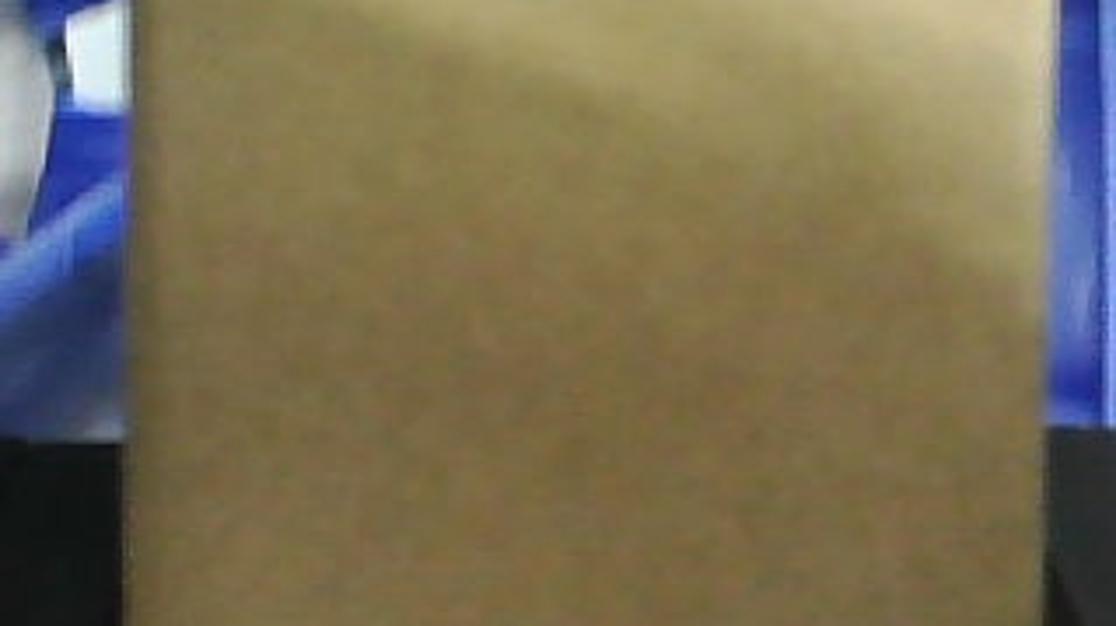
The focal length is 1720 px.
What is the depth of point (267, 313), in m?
0.093
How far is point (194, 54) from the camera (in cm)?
9.2
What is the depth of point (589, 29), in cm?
9.1
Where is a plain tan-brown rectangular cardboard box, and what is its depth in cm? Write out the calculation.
Location: (596, 141)
Edges: (134, 136), (1047, 136)
Span in the image = 1047 - 134 = 913 px
Actual span ≈ 4.9 cm
Distance = focal length · actual span / span in the image = 1720 · 4.9 / 913 = 9.2 cm
